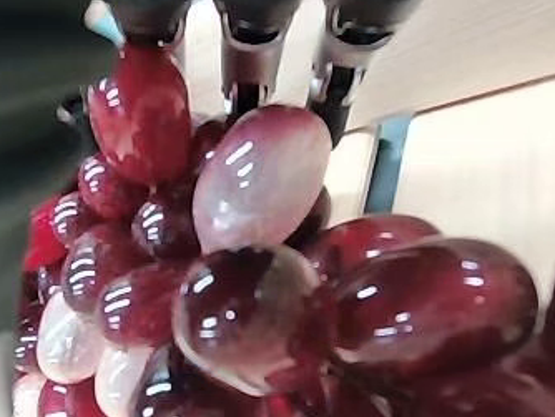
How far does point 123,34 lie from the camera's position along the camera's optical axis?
12.1 cm

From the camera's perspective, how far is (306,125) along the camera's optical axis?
113 millimetres

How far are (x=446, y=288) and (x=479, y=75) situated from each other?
0.13 meters

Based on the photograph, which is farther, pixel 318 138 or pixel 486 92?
pixel 486 92

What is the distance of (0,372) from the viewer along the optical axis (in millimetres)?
61

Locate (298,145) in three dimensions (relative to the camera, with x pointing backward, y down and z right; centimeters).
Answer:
(-11.0, -1.2, 0.4)

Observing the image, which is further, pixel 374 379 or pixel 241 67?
pixel 241 67

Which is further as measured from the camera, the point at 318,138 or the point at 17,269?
the point at 318,138

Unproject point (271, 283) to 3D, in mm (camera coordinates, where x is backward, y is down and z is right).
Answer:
(-89, 13, -1)

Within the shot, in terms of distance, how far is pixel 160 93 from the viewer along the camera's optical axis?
123mm

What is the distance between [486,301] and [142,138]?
0.259 feet

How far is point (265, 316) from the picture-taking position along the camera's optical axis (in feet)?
0.28

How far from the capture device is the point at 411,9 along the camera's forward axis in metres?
0.10

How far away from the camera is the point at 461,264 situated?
0.306 ft

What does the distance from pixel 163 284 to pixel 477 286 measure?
0.06m

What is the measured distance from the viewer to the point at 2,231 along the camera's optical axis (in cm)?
5.3
